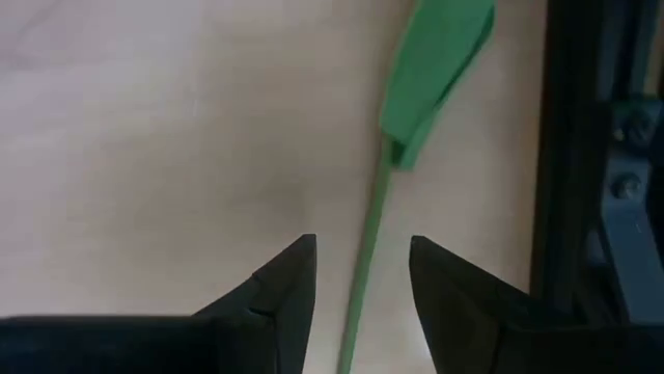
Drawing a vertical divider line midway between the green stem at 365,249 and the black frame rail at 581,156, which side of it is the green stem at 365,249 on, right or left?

left

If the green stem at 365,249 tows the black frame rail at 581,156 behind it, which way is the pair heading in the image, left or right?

left

